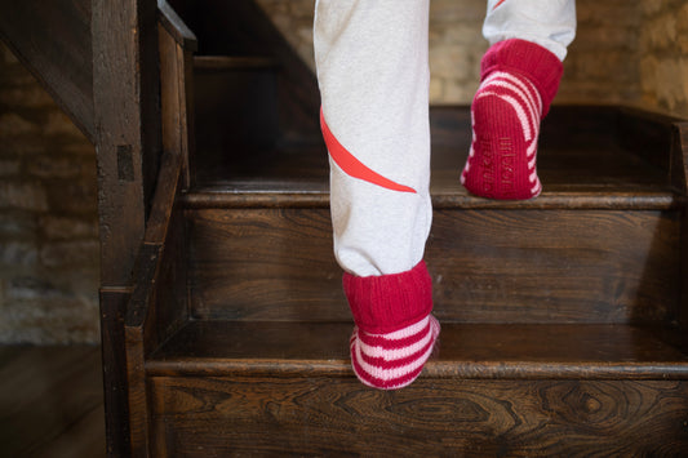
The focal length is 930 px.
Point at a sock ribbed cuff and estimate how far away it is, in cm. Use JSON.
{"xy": [389, 299], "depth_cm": 113.9}
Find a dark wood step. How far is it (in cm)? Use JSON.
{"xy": [470, 235], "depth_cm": 139.8}
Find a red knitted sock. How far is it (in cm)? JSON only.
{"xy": [510, 119], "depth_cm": 128.0}
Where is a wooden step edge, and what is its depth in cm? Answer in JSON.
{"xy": [449, 201], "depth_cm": 137.5}
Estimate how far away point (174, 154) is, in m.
1.409
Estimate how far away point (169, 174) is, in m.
1.385
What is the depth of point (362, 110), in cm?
111.9
